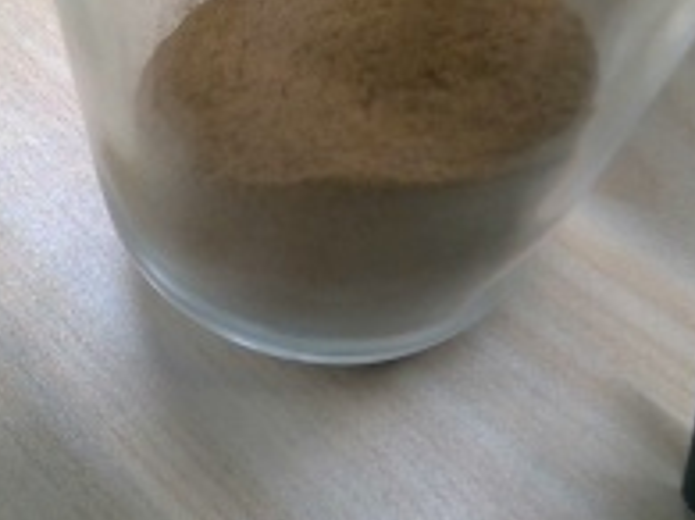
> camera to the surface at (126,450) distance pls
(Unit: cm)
12.4
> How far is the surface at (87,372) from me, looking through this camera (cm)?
13.0
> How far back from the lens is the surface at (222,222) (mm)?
98
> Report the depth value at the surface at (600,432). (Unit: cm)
13.7
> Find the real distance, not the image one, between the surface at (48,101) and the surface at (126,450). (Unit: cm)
7.9
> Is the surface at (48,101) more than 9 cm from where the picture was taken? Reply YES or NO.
YES.
